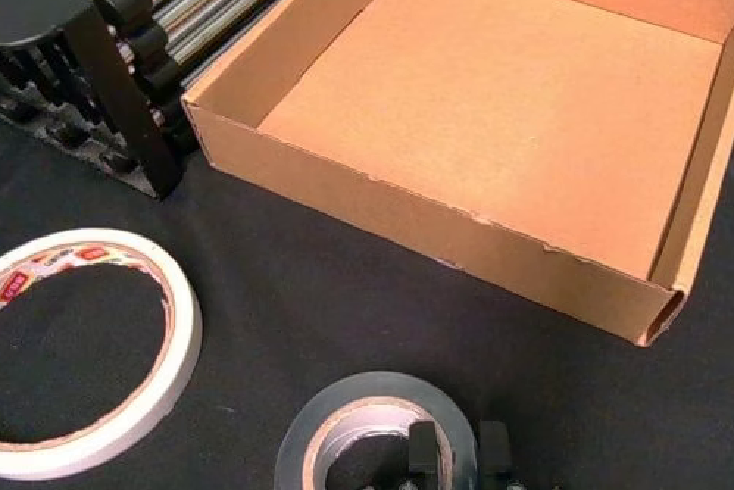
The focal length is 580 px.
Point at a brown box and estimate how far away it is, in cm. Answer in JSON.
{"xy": [449, 217], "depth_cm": 20.4}
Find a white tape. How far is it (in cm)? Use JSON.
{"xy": [74, 345], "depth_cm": 21.0}
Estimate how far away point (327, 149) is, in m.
0.263
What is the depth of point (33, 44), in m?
0.170
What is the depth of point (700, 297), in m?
0.224
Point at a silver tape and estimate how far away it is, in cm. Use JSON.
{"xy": [349, 420], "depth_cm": 18.5}
